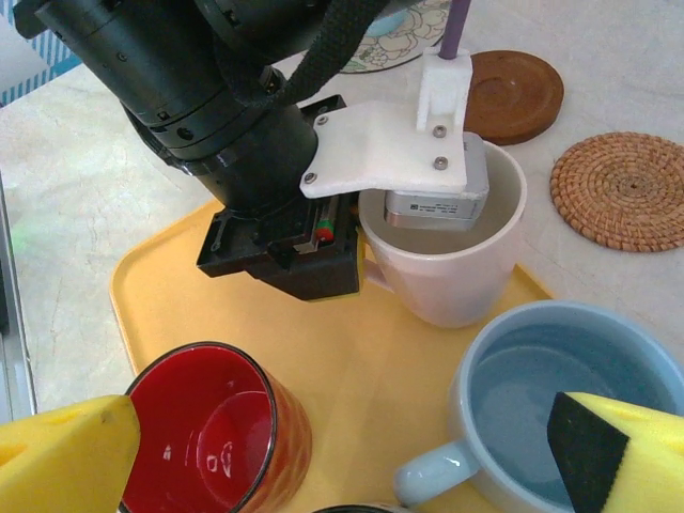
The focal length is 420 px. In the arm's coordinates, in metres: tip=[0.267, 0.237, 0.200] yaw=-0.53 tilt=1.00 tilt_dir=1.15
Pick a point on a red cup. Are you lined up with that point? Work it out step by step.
Red cup: at (227, 435)
Going straight down, the gripper lands at: (394, 470)
Gap right in the picture ≈ -0.108 m
Gap up in the picture ≈ 0.022 m
Picture right, in the arm's axes = (cos(yaw), sin(yaw)) = (cos(-0.53), sin(-0.53)) = (0.863, -0.506)
Picture up, in the arm's axes = (-sin(yaw), cos(yaw)) = (0.506, 0.863)
Move = gap right · picture right + gap up · picture up = -0.108 · (0.863, -0.506) + 0.022 · (0.506, 0.863) = (-0.082, 0.074) m
Target = tip + move = (0.267, 0.237) + (-0.082, 0.074) = (0.185, 0.311) m
Distance to move = √((-0.082)² + 0.074²) = 0.110 m
Lined up (within 0.02 m)? 0.110 ≥ 0.02, so no
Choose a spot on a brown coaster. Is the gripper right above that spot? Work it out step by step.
Brown coaster: at (516, 90)
Going straight down, the gripper lands at: (394, 470)
Gap right in the picture ≈ 0.131 m
Gap up in the picture ≈ 0.296 m
Picture right, in the arm's axes = (cos(yaw), sin(yaw)) = (cos(-0.53), sin(-0.53)) = (0.863, -0.506)
Picture up, in the arm's axes = (-sin(yaw), cos(yaw)) = (0.506, 0.863)
Move = gap right · picture right + gap up · picture up = 0.131 · (0.863, -0.506) + 0.296 · (0.506, 0.863) = (0.263, 0.189) m
Target = tip + move = (0.267, 0.237) + (0.263, 0.189) = (0.530, 0.426) m
Distance to move = √(0.263² + 0.189²) = 0.324 m
Lined up (within 0.02 m)? 0.324 ≥ 0.02, so no
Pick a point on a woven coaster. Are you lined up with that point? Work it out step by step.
Woven coaster: at (616, 182)
Going straight down, the gripper lands at: (394, 470)
Gap right in the picture ≈ 0.178 m
Gap up in the picture ≈ 0.187 m
Picture right, in the arm's axes = (cos(yaw), sin(yaw)) = (cos(-0.53), sin(-0.53)) = (0.863, -0.506)
Picture up, in the arm's axes = (-sin(yaw), cos(yaw)) = (0.506, 0.863)
Move = gap right · picture right + gap up · picture up = 0.178 · (0.863, -0.506) + 0.187 · (0.506, 0.863) = (0.248, 0.071) m
Target = tip + move = (0.267, 0.237) + (0.248, 0.071) = (0.515, 0.308) m
Distance to move = √(0.248² + 0.071²) = 0.258 m
Lined up (within 0.02 m)? 0.258 ≥ 0.02, so no
